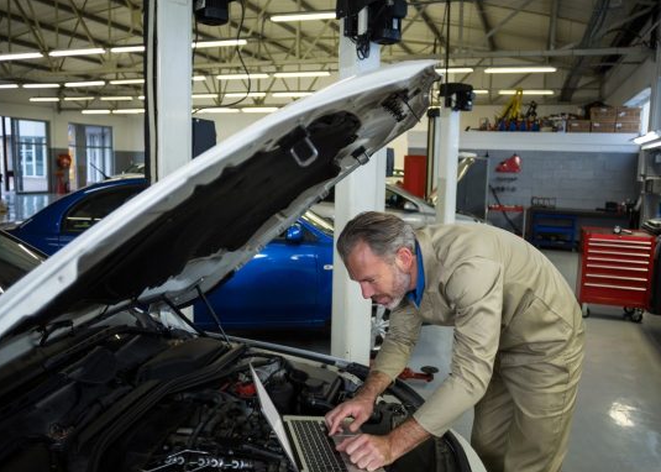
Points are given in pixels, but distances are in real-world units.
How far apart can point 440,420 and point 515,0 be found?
32.8ft

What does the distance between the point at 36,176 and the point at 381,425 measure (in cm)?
2127

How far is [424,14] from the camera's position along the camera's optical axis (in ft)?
36.9

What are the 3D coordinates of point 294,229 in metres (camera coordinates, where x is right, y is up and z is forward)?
(-0.27, 0.05, 4.00)

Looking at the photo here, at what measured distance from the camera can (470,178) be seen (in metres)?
9.49

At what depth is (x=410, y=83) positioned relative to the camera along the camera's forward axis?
46.9 inches

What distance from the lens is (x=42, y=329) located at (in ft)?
4.50

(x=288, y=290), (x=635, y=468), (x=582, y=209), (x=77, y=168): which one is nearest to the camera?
(x=635, y=468)

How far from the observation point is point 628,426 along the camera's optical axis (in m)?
3.07

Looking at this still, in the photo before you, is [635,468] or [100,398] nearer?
[100,398]

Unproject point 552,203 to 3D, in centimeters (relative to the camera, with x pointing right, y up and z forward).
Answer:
(460, 68, 1072)

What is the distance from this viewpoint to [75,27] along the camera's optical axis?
39.5 ft

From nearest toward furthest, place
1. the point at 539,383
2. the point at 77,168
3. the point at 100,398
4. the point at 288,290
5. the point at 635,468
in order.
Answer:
the point at 100,398
the point at 539,383
the point at 635,468
the point at 288,290
the point at 77,168

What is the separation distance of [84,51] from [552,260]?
9.02 metres

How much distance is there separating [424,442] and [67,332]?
1.09 m

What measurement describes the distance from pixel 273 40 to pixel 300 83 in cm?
549

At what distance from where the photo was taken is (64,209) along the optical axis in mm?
4011

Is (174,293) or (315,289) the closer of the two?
(174,293)

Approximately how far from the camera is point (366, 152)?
1.62m

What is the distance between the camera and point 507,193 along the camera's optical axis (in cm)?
1096

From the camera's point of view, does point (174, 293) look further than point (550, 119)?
No

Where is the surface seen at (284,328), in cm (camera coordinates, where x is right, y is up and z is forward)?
(-36, -72, 415)

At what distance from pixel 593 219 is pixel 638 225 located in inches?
38.1
